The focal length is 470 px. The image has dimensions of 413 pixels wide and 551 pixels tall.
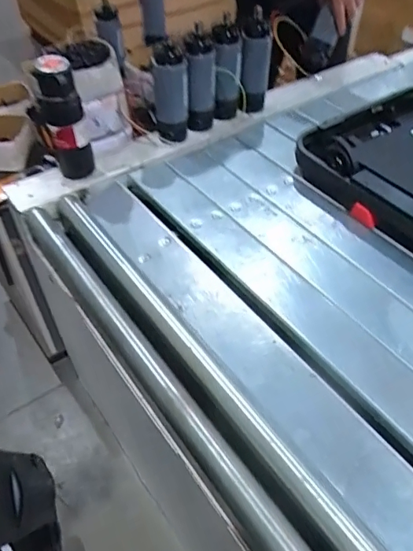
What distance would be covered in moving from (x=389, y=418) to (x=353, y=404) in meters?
0.051

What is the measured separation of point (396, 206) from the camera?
34.96 inches

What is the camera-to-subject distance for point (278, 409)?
69.5 centimetres

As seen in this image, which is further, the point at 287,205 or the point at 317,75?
the point at 317,75

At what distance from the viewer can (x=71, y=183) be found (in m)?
1.014

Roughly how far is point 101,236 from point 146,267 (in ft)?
0.329

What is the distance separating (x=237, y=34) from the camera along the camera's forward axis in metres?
1.071

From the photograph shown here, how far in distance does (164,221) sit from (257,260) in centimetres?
21.5

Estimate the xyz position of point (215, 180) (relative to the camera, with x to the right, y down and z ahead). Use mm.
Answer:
(21, -204, 1010)

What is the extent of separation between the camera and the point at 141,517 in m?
1.237

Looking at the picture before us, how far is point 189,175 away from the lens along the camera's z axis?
40.43 inches

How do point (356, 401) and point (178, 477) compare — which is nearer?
point (356, 401)

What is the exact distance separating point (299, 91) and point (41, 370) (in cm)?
113.2

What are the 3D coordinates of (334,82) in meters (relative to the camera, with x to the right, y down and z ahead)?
(0.372, -0.559, 1.362)

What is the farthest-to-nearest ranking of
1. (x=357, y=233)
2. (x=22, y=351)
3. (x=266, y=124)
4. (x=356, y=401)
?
1. (x=22, y=351)
2. (x=266, y=124)
3. (x=357, y=233)
4. (x=356, y=401)

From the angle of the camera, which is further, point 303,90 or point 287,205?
point 303,90

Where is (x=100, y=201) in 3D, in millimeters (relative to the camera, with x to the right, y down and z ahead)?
(-229, -159, 1016)

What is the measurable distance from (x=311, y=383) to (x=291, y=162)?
539 millimetres

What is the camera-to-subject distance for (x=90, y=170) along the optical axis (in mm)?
1029

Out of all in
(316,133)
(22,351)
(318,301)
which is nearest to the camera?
(318,301)

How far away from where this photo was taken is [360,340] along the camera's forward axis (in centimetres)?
73.7

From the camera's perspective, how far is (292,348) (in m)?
0.724

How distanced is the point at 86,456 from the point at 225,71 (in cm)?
108.7
